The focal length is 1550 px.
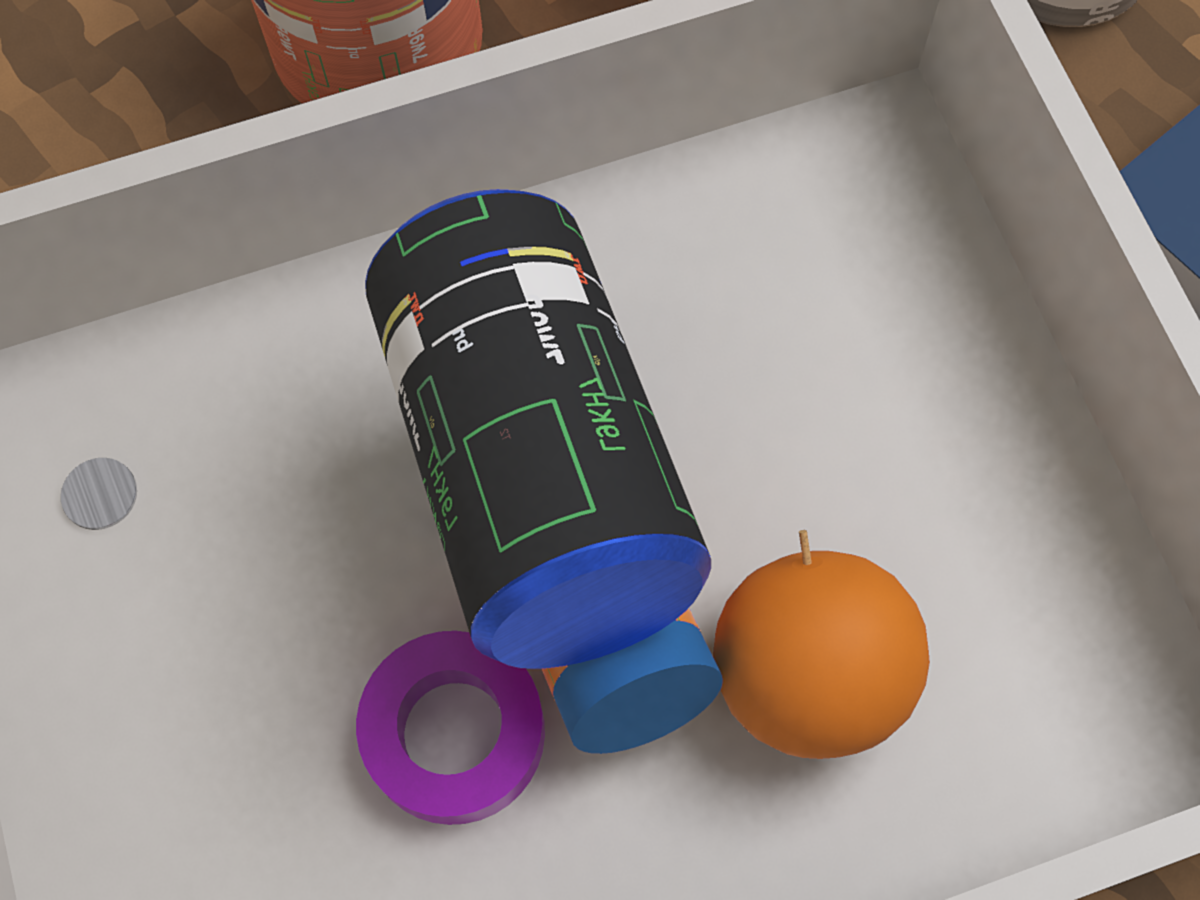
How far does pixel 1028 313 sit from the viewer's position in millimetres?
541

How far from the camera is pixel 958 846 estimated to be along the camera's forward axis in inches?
18.76

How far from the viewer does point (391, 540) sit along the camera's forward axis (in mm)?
513

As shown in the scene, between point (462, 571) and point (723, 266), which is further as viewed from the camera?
point (723, 266)

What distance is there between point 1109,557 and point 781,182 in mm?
174

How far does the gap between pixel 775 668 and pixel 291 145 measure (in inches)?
8.71

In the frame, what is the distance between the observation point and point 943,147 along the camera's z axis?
22.24 inches

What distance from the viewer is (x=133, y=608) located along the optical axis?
1.659 feet

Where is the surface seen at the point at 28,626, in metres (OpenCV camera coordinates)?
(-0.186, 0.057, 0.504)

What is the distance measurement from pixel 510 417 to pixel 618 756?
0.141 metres

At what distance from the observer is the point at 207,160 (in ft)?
1.583

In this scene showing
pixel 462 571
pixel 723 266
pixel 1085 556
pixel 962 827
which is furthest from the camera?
pixel 723 266

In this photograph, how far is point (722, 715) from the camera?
0.492 meters

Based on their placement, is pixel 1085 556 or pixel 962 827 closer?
pixel 962 827

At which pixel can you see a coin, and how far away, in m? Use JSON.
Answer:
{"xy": [98, 493], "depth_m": 0.518}

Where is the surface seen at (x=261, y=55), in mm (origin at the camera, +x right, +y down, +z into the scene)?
(-128, -149, 585)

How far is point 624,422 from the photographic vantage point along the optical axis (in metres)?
0.402

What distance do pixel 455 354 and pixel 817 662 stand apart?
0.133 m
